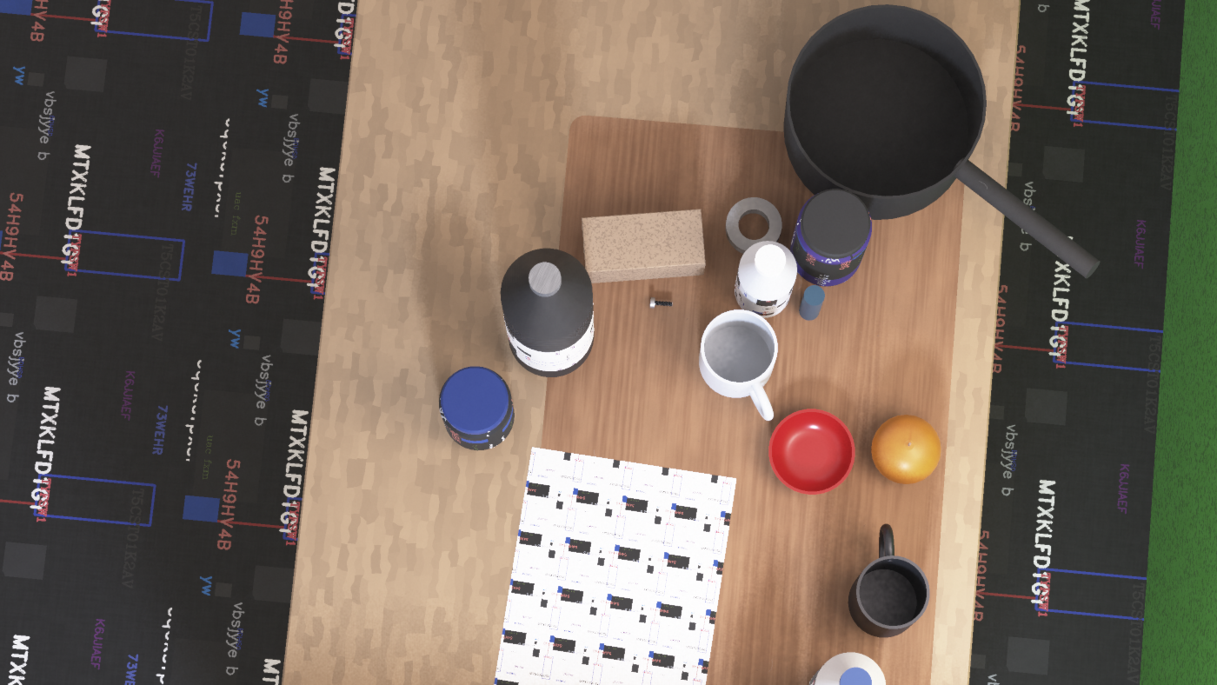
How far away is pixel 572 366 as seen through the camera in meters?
3.237

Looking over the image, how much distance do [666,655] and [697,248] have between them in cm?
41.1

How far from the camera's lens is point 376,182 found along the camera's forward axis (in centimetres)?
330.3

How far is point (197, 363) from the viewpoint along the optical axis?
4.152 meters

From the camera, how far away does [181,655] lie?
4.089m

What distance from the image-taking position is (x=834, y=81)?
3316 mm

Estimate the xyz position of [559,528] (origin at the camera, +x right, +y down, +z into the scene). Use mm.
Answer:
(-50, 189, 3242)

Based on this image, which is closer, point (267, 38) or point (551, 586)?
point (551, 586)

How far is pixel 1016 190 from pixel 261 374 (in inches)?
39.91

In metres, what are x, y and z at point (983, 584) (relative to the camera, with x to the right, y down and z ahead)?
(0.481, 0.310, 4.103)

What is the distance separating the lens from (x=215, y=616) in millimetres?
4097

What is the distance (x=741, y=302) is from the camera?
3.253m

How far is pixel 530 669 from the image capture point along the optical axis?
10.558 ft

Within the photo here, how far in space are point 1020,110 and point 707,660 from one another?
1249mm

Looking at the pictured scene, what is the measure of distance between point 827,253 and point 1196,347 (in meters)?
0.904

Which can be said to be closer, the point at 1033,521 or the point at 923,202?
the point at 923,202

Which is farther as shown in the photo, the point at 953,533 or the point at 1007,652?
the point at 1007,652
